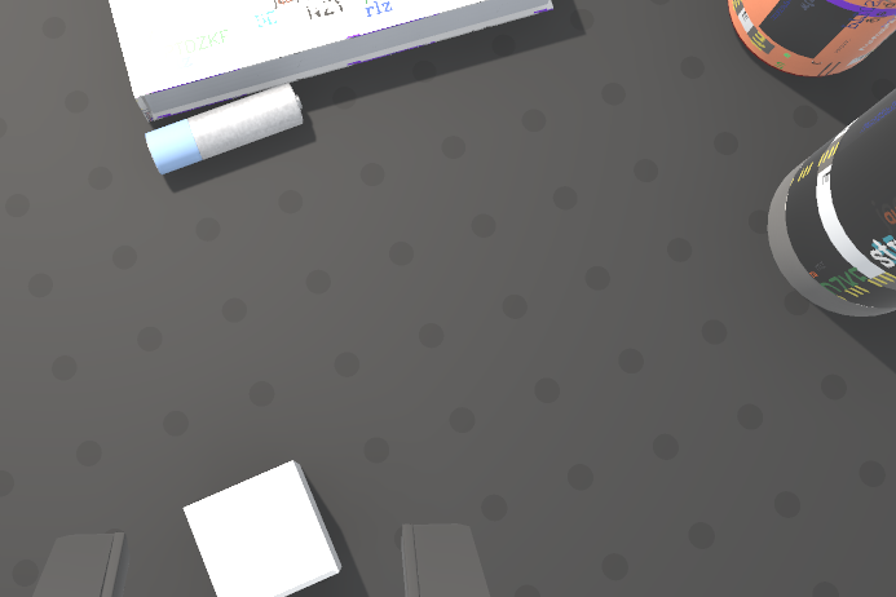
(1) Left or right: where is the cube relative to the jaws?
Solution: Left
(2) Gripper aimed at the battery, within 2.2 centimeters? Answer yes or no.
Solution: No
(3) How far left or right of the fingertips is the point at [830, 579]? Round it.
Solution: 16 centimeters to the right
(4) Could you work out how far sideways the hand has to go to line up with the point at [581, 500]? Round it.
Solution: 9 centimeters to the right
(5) The cube — depth? Round it.
Solution: 29 centimeters
(6) How far is the point at [541, 39] laterally from where the fingertips are? Round it.
Solution: 8 centimeters to the right
